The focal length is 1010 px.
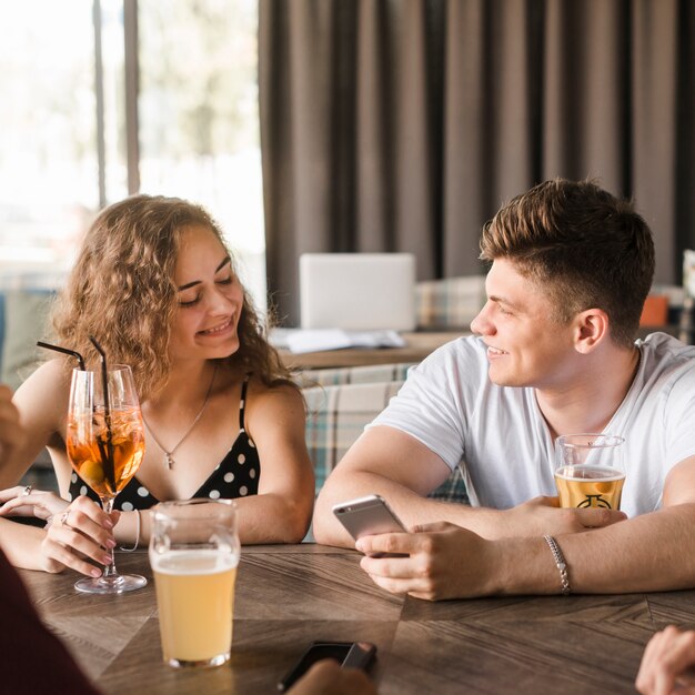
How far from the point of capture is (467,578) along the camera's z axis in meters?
1.23

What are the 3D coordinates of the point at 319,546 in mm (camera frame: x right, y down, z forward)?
(-42, 295, 1492)

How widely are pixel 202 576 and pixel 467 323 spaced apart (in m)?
3.13

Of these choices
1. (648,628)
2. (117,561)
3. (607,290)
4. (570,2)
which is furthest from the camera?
(570,2)

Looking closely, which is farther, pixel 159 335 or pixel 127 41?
pixel 127 41

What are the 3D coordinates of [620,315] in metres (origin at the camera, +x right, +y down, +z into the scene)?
(0.48, -0.06, 1.78)

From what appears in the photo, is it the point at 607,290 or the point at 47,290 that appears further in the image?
the point at 47,290

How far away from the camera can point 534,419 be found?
179cm

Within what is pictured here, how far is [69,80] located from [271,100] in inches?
44.4

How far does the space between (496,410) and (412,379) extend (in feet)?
0.56

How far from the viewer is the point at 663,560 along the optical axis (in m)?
1.28

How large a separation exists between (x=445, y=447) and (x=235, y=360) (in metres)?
0.51

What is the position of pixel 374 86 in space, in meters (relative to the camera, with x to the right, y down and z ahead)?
(0.12, -1.17, 4.52)

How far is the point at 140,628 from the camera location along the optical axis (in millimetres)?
1151

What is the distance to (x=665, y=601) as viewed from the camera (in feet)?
4.05

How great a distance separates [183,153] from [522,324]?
3444 mm

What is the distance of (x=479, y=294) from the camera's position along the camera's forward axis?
13.7 feet

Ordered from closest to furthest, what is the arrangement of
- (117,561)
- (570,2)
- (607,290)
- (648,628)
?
(648,628) → (117,561) → (607,290) → (570,2)

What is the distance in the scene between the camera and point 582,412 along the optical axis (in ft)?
5.77

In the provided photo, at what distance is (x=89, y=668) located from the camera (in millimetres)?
1043

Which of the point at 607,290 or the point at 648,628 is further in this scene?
the point at 607,290

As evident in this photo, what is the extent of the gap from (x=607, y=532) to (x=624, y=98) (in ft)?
11.6

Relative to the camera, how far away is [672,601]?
124 centimetres
